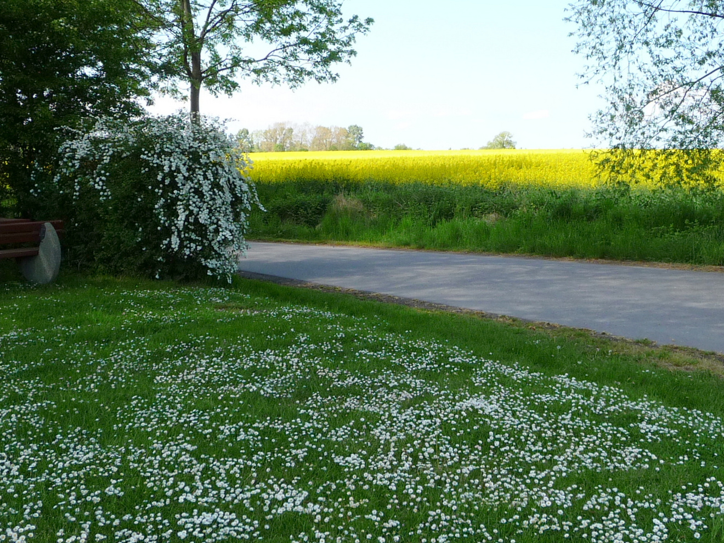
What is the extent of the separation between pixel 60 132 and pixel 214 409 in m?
8.58

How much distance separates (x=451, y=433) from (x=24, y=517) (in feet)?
8.74

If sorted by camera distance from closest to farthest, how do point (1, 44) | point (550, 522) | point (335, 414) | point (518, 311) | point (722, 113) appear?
point (550, 522) → point (335, 414) → point (518, 311) → point (1, 44) → point (722, 113)

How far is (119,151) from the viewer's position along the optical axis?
1068 centimetres

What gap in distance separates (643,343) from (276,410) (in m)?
4.48

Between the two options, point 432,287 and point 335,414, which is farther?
point 432,287

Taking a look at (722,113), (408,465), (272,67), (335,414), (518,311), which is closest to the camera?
(408,465)

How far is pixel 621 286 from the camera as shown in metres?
10.9

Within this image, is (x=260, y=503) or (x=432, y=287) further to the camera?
(x=432, y=287)

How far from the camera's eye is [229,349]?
656cm

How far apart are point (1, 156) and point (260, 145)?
55149 mm

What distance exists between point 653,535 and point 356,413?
2.22 m

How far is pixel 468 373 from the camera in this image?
598cm

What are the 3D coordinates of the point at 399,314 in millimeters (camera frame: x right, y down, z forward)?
(497, 563, 8740)

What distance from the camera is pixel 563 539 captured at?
10.8 feet

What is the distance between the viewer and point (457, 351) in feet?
22.0

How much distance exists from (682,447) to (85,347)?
5449mm

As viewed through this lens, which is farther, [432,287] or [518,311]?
[432,287]

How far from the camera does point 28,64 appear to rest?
456 inches

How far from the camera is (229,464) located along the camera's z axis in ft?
13.2

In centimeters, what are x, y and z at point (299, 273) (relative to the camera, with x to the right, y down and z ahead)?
(-124, 4, 1311)

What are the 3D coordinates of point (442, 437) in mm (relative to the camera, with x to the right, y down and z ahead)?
(550, 1129, 4500)

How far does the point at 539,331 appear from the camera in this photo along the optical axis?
26.0 feet
